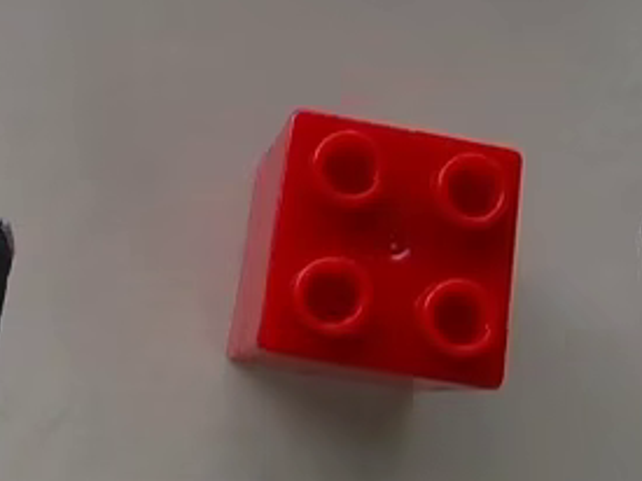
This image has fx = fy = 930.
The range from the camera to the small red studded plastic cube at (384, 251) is 0.11m.
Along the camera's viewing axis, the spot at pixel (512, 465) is 0.14m out.
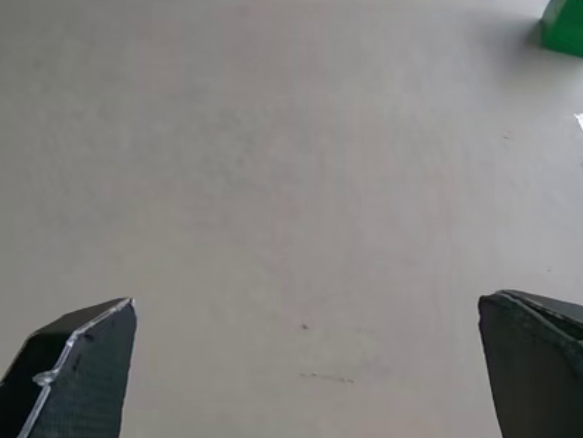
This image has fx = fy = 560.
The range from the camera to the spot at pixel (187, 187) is 0.25m.
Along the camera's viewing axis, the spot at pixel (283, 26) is 0.32m out.
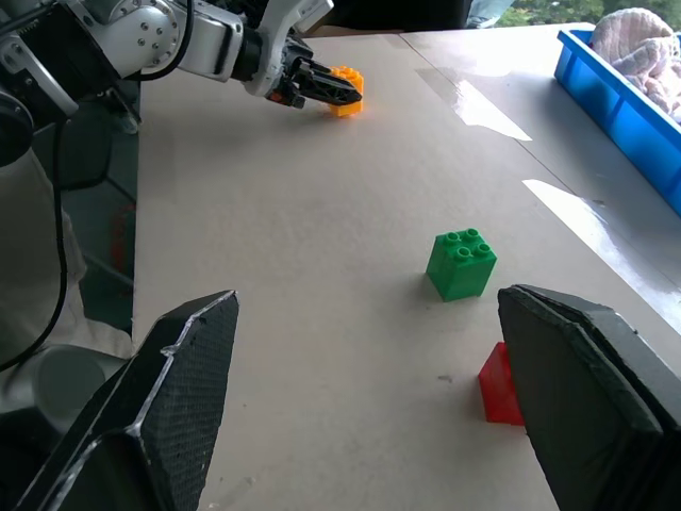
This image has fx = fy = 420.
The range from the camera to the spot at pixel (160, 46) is 0.34m.
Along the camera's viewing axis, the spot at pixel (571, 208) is 0.38m out.
